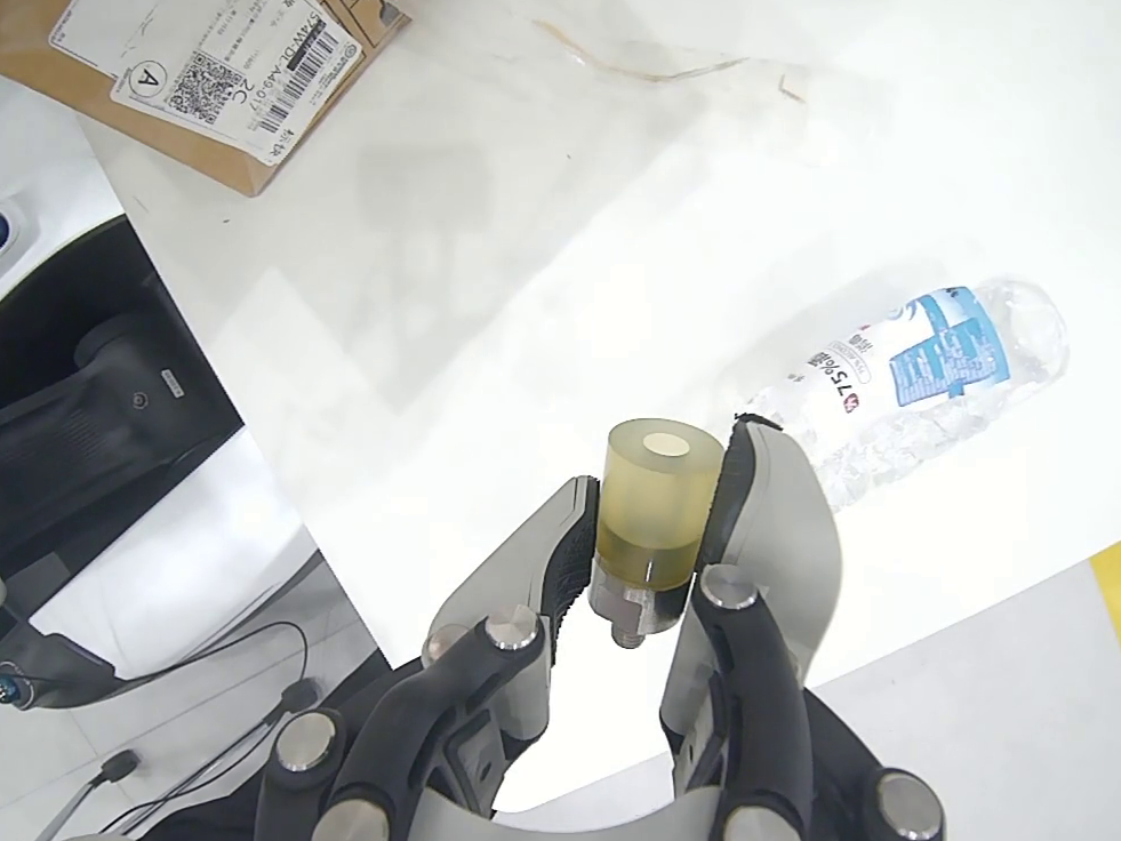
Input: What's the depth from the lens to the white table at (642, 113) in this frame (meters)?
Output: 0.290
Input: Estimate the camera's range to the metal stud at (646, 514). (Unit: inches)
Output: 4.2
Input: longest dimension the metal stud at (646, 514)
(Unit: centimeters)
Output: 4.8
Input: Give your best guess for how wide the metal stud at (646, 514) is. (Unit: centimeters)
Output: 2.1
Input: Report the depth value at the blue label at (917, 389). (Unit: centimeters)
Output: 24.6
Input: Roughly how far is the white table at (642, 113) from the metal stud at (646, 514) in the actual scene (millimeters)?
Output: 265
